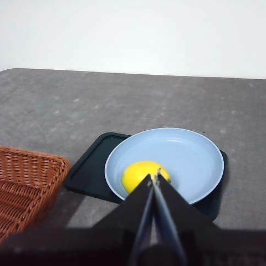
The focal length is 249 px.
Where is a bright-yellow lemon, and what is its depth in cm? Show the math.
Position in the image: (138, 174)
Opposite edges: (121, 181), (164, 168)
Size in pixels = sqrt((164 - 121)**2 + (181 - 168)**2) = 45 px
True size ~ 6.8 cm
Distance from the camera = focal length * true size / size in pixels = 249 * 6.8 / 45 = 37.6 cm
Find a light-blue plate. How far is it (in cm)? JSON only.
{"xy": [188, 155], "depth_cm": 45.7}
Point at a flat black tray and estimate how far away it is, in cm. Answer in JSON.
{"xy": [90, 169], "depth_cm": 46.4}
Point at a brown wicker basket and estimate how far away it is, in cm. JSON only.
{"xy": [5, 188], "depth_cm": 43.6}
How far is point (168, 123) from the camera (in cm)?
57.6
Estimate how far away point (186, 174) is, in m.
0.42
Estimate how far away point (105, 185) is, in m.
0.43
